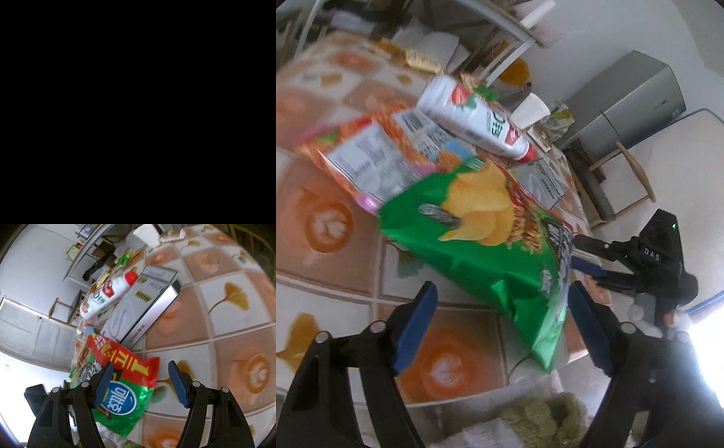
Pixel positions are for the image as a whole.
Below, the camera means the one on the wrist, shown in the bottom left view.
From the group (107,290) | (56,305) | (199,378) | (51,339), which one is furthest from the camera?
(51,339)

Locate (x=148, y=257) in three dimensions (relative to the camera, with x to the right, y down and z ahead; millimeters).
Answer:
(23, -245, 253)

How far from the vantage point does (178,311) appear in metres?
0.146

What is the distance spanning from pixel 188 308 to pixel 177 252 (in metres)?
0.174

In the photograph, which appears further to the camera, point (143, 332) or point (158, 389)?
point (143, 332)

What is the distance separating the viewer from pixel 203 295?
12.6cm

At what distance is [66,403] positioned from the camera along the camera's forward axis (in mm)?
57

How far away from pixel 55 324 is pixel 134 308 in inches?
76.63

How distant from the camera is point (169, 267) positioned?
0.186 meters

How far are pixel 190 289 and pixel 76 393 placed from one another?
192mm

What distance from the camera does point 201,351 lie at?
11.1 centimetres

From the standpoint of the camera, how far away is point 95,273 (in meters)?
1.040

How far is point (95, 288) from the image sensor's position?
0.448 m

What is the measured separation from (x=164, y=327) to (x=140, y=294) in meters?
0.070

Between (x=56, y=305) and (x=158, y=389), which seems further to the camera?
(x=56, y=305)

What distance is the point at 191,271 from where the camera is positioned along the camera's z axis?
0.490 feet

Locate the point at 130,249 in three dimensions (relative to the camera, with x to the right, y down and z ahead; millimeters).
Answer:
(-42, -361, 319)
